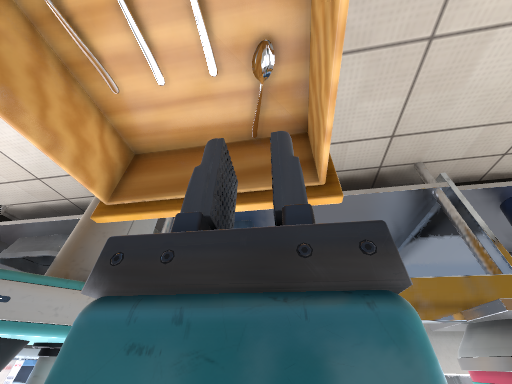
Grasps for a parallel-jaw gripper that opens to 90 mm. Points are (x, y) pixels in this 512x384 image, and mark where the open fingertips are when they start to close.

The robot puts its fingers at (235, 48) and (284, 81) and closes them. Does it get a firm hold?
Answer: No

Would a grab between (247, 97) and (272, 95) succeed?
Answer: Yes

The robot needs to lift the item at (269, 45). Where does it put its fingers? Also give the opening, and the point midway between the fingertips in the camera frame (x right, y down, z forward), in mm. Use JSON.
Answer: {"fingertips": [[249, 96], [268, 97]], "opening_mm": 27, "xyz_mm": [5, -135, 296]}

